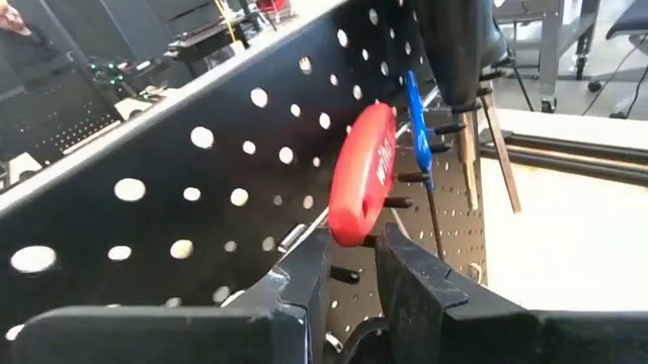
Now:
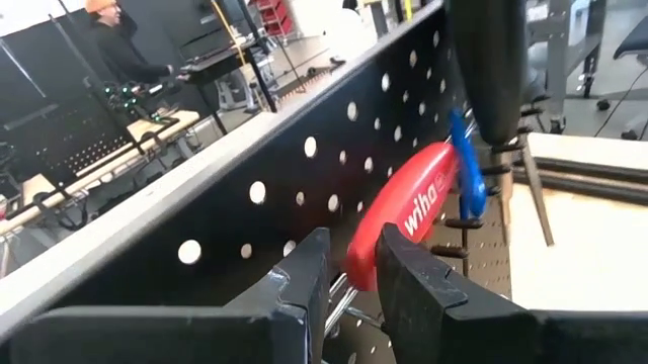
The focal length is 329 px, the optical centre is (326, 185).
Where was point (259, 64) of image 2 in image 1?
[250, 41]
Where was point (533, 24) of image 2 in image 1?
[527, 2]
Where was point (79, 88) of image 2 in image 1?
[62, 63]
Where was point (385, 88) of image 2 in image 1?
[344, 45]
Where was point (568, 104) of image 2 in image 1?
[560, 85]
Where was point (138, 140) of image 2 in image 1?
[126, 118]
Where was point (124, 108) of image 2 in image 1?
[110, 85]
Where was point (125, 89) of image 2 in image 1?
[111, 65]
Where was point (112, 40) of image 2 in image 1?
[98, 15]
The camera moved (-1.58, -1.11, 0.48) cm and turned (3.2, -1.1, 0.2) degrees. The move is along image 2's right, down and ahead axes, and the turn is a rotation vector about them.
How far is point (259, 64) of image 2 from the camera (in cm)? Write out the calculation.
Match in image 1: (250, 41)
Lens distortion: small
Corrected for the turn = (250, 41) rotated by (-3.2, 1.1, -0.2) degrees = (258, 63)
Shift in x = 258 - 259 = -1 px, too small to triangulate
Depth by eye ≈ 277.8 cm
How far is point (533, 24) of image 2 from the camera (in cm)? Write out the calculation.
Match in image 1: (527, 2)
Lens distortion: small
Corrected for the turn = (527, 2) rotated by (-3.2, 1.1, -0.2) degrees = (529, 23)
Shift in x = 529 - 533 = -4 px, too small to triangulate
Depth by eye ≈ 161.7 cm
